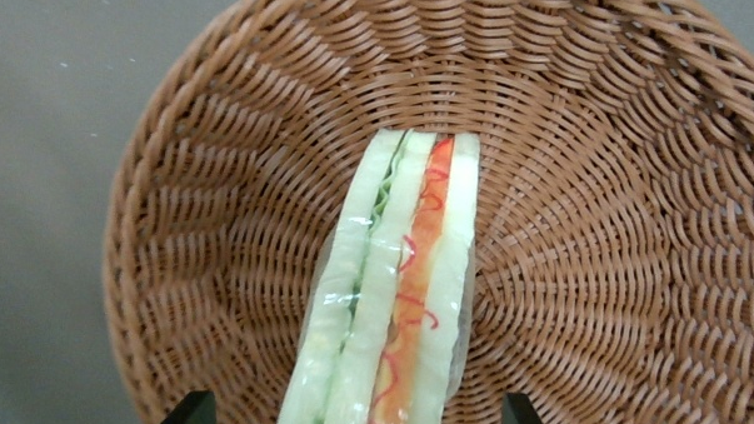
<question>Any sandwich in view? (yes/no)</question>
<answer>Yes.</answer>
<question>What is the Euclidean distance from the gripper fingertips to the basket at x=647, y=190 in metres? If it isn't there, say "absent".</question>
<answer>About 0.163 m.</answer>
